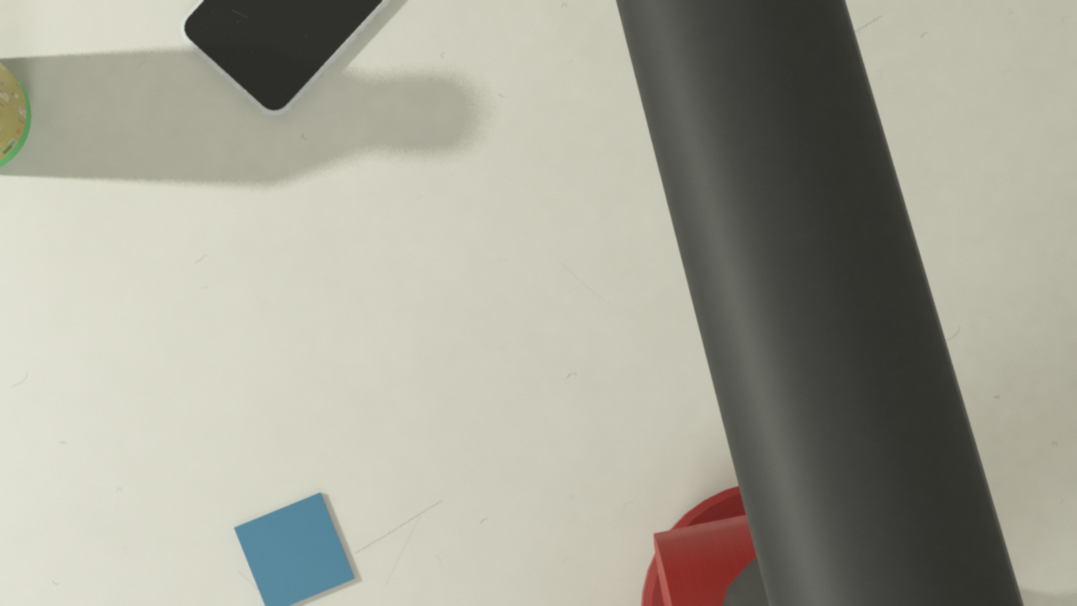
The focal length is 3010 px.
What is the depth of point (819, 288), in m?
0.928
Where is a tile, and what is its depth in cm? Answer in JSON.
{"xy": [294, 552], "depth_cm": 148.1}
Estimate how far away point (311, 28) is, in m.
1.498
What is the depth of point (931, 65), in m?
1.504
